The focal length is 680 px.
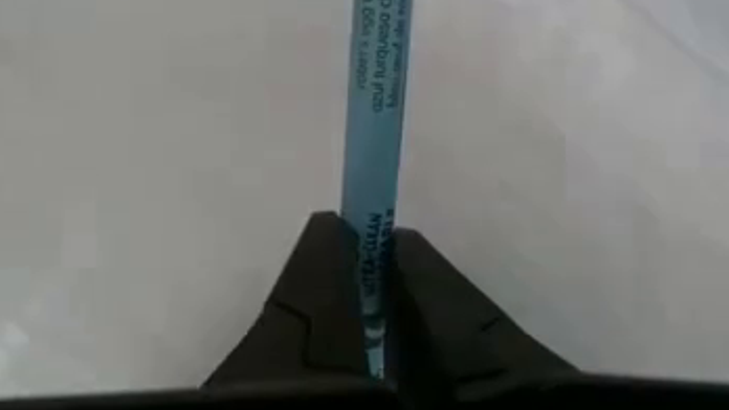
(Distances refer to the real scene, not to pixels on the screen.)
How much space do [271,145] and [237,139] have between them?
0.40 inches

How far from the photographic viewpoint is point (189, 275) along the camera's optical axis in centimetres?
21.5

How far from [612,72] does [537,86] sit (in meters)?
0.02

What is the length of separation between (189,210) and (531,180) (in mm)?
104

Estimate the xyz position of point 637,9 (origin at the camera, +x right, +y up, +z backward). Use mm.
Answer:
(76, 55, -192)

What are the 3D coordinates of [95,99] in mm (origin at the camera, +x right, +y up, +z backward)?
(-80, 31, -193)

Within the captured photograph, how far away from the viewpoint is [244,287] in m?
0.22

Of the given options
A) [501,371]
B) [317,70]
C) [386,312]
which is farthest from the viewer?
[317,70]

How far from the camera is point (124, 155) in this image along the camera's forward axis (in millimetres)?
199

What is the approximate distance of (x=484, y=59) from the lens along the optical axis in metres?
0.20

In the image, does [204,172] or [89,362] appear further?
[89,362]

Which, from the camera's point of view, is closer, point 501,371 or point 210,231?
point 501,371

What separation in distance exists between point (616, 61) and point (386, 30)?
13.0cm

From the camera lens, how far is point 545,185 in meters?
0.21

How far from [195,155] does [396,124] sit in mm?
120

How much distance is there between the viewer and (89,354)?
22.4cm

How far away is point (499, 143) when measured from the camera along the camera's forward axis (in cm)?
20.4

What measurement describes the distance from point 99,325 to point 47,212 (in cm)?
4.2

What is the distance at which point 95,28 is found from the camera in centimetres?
18.5

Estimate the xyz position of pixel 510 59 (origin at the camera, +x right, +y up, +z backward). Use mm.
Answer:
(41, 42, -195)

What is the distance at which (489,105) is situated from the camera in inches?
7.87

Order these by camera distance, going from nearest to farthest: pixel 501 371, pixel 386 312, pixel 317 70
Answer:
pixel 501 371 < pixel 386 312 < pixel 317 70

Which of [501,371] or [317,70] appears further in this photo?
[317,70]
